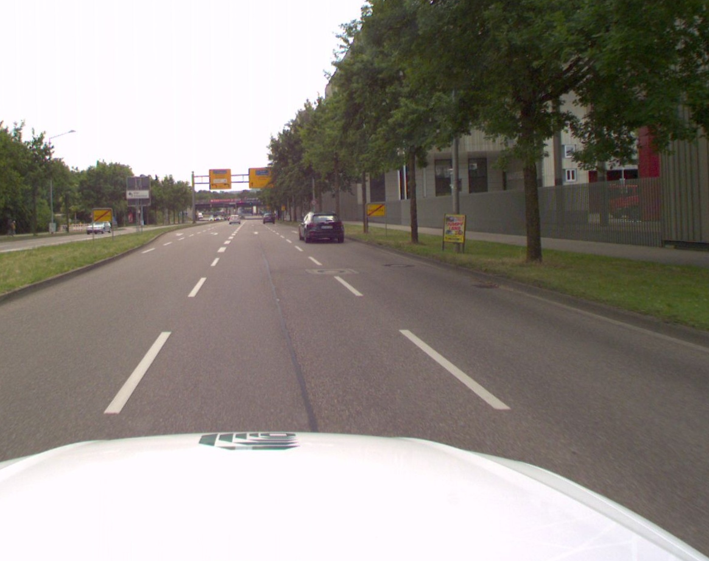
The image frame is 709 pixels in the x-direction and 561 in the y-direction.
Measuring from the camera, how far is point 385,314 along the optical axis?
8.79 meters

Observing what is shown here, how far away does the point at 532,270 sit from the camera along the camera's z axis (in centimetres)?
1290

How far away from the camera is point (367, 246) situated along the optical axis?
23.9 metres

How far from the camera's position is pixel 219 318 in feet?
26.8

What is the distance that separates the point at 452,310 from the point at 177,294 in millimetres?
4621

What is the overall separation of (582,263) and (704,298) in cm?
610

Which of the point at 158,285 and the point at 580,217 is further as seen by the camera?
the point at 580,217

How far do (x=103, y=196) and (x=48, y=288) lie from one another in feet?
212

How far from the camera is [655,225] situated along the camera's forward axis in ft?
70.2

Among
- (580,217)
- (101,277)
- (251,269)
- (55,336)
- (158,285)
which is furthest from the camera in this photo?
(580,217)

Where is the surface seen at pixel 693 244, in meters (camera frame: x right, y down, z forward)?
(9.78, -1.21, 20.09)

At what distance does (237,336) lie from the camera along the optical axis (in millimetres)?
6982

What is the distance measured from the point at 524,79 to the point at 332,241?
49.5ft

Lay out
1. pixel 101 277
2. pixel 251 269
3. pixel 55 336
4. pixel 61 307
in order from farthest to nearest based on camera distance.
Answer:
pixel 251 269 → pixel 101 277 → pixel 61 307 → pixel 55 336

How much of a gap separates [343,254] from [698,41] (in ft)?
35.2

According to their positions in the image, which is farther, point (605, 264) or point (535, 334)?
point (605, 264)

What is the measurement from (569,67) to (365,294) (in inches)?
231

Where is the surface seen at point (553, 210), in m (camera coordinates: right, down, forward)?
(8.22, -3.15, 27.62)

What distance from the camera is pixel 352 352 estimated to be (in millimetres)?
6550

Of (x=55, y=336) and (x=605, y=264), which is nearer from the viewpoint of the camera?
(x=55, y=336)

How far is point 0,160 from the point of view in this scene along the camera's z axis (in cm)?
3917

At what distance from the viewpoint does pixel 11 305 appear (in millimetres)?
8842

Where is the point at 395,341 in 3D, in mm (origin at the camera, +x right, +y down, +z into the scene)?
(365, 654, 7009)
